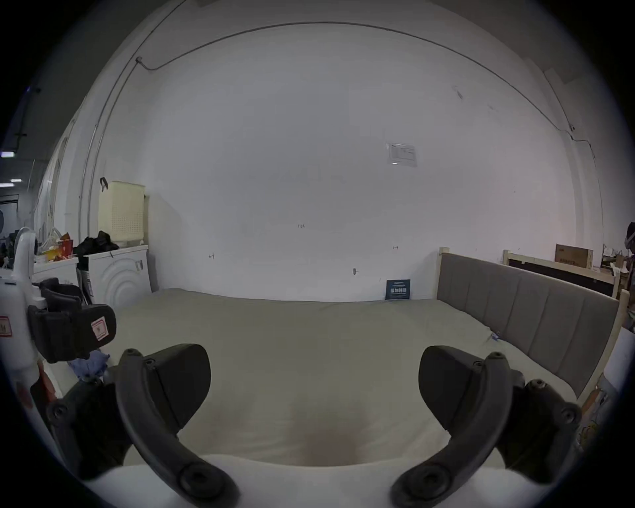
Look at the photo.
Input: Do you think the point at (289, 232) or the point at (367, 381) is closer to the camera?
Output: The closer one is the point at (367, 381).
Input: For this image, determine the depth of the point at (255, 231).
Output: Somewhere near 115.3 centimetres.
Input: the point at (338, 196) further than 64 centimetres from cam
True or false?
Output: True
Input: I'd like to know the distance between the point at (367, 98) and the point at (367, 381).
Output: Roughly 162.0 centimetres.
Input: What distance separates the point at (367, 98) from the camera?
Output: Depth: 102.4 centimetres.
Input: For this image, is the point at (382, 219) less than 70 centimetres away from the camera? True or false?
Output: False
